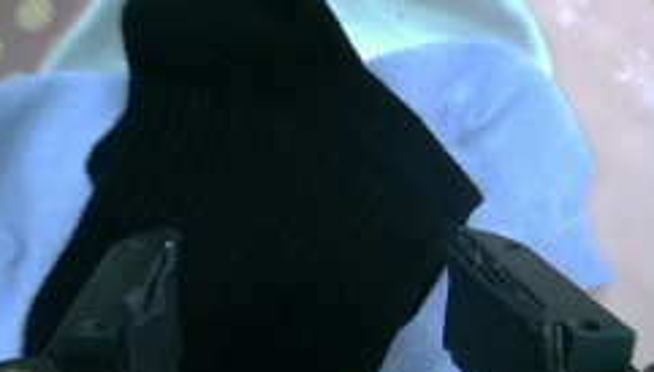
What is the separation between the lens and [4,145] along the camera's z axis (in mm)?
143

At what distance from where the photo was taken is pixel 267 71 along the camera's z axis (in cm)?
11.4

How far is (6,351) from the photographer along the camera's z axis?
13.6 cm

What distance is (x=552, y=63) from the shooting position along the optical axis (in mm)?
177

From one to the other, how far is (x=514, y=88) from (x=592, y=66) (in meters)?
0.032

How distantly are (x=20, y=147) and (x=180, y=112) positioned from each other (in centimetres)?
5.9

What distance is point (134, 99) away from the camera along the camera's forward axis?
0.117 meters

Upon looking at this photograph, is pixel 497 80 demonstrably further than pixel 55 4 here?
Yes

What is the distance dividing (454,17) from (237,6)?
64mm

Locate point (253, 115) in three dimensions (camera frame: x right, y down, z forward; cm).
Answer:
(-1.4, -1.3, 11.3)

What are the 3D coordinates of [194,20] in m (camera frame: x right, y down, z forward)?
(-0.029, -0.035, 0.126)

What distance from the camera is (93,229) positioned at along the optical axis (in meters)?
0.110

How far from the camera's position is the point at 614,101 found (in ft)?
0.570

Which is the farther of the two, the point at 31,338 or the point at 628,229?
the point at 628,229

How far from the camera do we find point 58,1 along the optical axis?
0.449 ft

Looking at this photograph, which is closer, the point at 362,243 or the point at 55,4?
the point at 362,243

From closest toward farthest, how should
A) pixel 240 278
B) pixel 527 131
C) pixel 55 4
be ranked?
pixel 240 278 < pixel 55 4 < pixel 527 131

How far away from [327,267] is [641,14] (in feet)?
0.442

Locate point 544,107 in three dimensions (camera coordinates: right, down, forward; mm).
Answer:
(55, -20, 159)

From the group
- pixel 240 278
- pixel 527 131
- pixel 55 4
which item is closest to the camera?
pixel 240 278

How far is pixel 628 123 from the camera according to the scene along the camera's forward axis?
172mm

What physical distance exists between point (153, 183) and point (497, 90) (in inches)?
3.72

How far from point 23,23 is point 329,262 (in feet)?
0.306
